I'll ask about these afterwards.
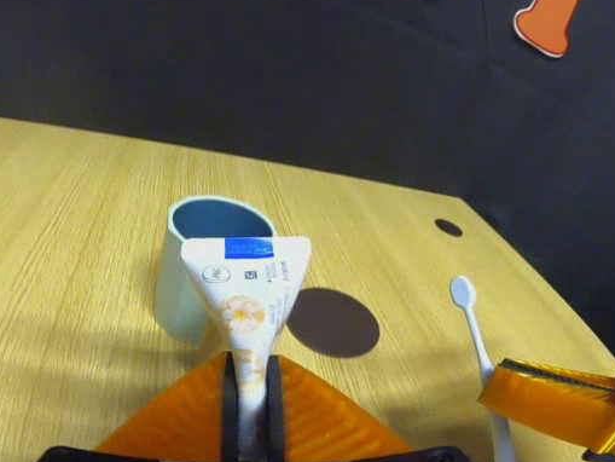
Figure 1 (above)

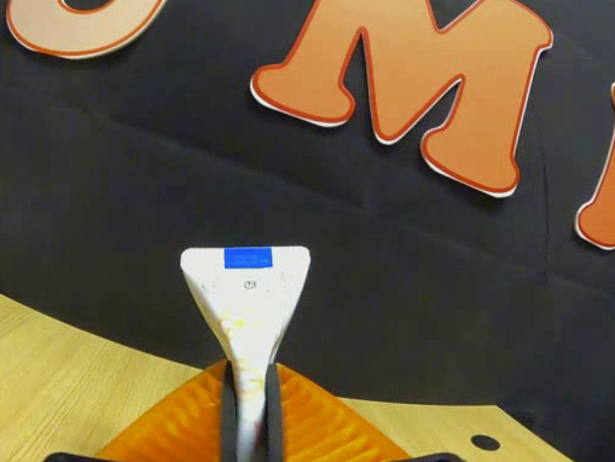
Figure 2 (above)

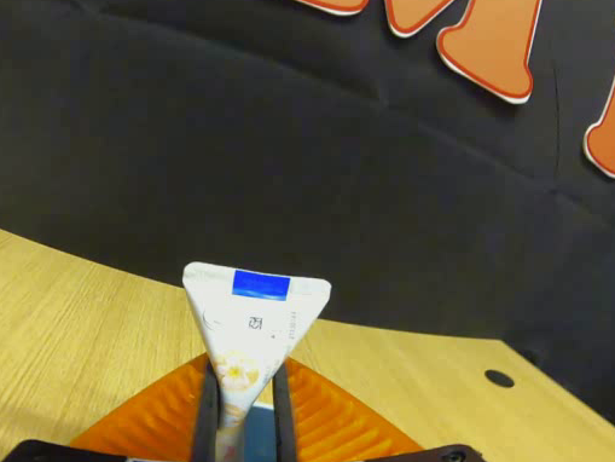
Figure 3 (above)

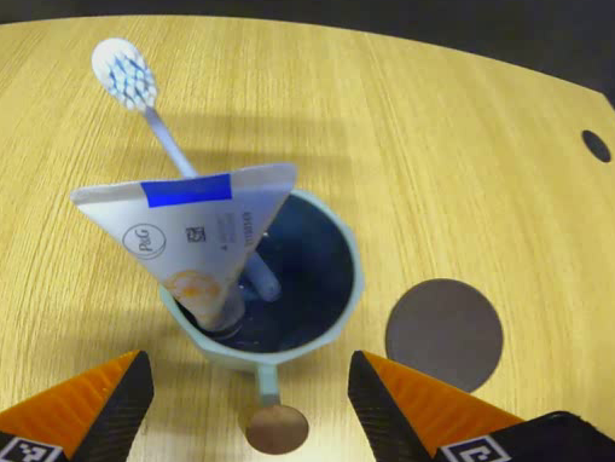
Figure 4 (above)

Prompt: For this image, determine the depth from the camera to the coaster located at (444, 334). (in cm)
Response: 23.6 centimeters

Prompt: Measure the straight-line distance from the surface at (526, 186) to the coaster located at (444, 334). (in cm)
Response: 18.0 centimeters

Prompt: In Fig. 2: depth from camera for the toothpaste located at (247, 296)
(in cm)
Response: 13.2 centimeters

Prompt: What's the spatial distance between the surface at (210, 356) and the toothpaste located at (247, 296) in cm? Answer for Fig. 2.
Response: 40.9 centimeters

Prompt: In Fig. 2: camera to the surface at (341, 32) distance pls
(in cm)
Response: 40.4 centimeters

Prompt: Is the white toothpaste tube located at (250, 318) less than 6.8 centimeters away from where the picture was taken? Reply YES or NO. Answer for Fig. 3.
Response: NO

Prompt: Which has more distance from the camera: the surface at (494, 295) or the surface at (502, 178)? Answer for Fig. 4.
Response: The surface at (502, 178)

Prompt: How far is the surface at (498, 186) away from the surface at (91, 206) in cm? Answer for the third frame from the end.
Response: 52.8 centimeters

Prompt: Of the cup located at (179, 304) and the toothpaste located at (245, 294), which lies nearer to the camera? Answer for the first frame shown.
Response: The toothpaste

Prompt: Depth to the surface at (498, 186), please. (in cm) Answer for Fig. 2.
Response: 47.4 centimeters

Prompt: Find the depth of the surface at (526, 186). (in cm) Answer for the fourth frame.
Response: 31.4 centimeters

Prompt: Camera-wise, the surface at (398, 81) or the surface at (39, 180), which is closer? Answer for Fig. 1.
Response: The surface at (39, 180)

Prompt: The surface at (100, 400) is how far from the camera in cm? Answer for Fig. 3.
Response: 22.8 centimeters

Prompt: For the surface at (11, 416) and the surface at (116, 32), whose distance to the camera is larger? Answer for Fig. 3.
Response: The surface at (116, 32)

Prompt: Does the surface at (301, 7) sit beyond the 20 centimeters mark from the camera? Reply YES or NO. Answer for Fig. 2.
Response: YES

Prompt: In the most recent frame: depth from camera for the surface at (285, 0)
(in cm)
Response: 34.1 centimeters

